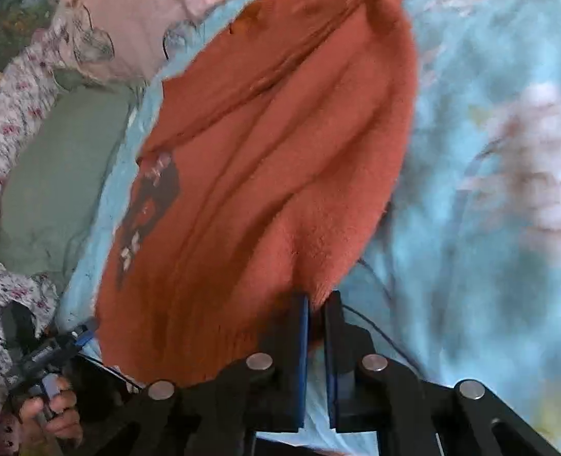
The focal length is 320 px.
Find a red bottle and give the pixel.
no red bottle in view
